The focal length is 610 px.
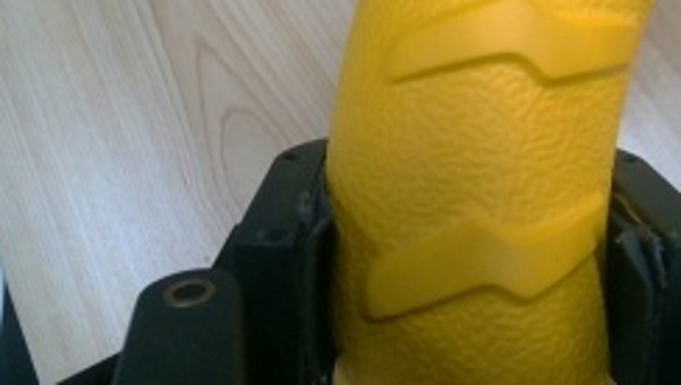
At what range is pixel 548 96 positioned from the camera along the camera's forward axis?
0.218ft

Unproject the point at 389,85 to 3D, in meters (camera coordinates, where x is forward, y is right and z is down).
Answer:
(0.072, 0.006, -0.013)

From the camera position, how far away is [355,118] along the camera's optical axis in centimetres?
7.6

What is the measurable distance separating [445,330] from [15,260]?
20.4cm

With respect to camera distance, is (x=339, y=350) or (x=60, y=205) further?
(x=60, y=205)

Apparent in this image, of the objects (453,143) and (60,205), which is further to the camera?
(60,205)

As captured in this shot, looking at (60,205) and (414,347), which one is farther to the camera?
(60,205)

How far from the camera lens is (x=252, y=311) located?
7.6 centimetres

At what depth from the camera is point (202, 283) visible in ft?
0.242

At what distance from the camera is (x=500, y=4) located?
0.212 feet

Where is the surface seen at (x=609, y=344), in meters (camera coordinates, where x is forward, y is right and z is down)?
(0.079, 0.036, 0.020)

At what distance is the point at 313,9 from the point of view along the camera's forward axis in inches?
8.48

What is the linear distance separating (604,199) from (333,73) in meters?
0.146

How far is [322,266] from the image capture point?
79 mm

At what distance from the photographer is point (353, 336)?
3.13 inches

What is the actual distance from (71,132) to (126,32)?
0.043 metres

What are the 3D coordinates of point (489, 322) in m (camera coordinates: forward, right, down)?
(0.071, 0.018, 0.015)

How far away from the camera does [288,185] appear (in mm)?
88
